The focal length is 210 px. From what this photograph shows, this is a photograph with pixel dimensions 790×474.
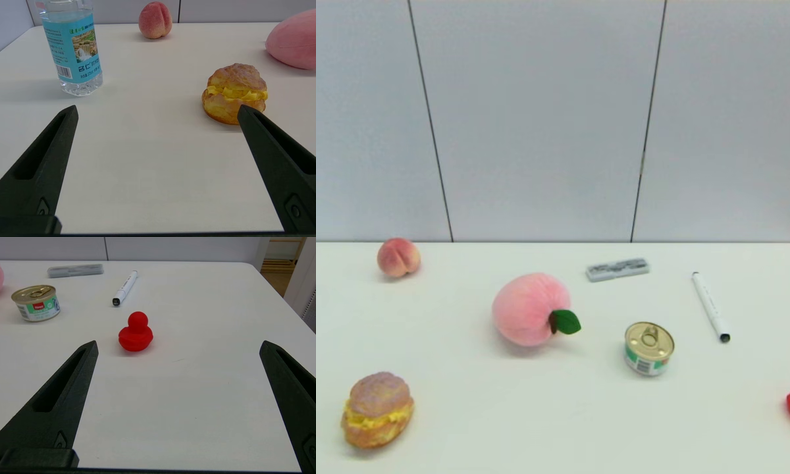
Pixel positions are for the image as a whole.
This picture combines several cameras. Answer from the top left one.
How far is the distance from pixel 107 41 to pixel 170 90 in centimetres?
24.5

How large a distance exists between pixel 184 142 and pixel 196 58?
233 mm

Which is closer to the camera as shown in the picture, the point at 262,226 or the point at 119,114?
the point at 262,226

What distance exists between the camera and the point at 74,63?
0.919 ft

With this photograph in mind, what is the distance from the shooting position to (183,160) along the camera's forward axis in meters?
0.226

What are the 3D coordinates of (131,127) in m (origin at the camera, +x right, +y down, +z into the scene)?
(-0.033, 0.011, 0.264)

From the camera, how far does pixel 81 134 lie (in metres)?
0.251

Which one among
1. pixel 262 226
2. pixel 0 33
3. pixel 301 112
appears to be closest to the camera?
pixel 262 226

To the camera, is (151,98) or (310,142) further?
(151,98)

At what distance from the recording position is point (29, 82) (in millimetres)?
342

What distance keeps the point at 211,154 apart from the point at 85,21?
222mm

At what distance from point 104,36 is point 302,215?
527 mm

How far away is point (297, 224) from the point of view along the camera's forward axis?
78 mm

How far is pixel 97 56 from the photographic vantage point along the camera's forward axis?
1.014ft

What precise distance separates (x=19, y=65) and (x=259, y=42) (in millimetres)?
508

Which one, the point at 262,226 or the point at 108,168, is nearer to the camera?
the point at 262,226

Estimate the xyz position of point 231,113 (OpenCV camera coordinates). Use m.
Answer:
(0.087, -0.006, 0.260)

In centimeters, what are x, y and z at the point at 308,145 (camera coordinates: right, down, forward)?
(16.9, 3.1, 24.8)

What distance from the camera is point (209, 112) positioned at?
0.278 metres

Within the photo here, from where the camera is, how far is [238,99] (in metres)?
0.255

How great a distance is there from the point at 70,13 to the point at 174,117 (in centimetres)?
17.8

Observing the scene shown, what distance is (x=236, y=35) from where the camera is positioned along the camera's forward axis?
521 mm

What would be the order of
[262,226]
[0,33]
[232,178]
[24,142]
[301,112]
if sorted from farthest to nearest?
[0,33]
[301,112]
[24,142]
[232,178]
[262,226]
